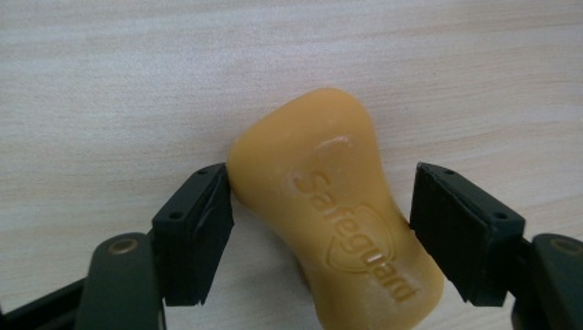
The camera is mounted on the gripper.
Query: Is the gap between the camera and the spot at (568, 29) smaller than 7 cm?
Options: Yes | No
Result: No
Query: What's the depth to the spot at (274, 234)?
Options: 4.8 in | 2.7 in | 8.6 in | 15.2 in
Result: 4.8 in
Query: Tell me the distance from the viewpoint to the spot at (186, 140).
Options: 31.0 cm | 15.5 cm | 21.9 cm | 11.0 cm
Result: 11.0 cm
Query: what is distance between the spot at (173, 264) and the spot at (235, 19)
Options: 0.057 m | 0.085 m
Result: 0.085 m
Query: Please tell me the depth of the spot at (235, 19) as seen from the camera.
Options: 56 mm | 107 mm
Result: 107 mm
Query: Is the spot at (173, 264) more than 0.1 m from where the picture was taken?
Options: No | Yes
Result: No
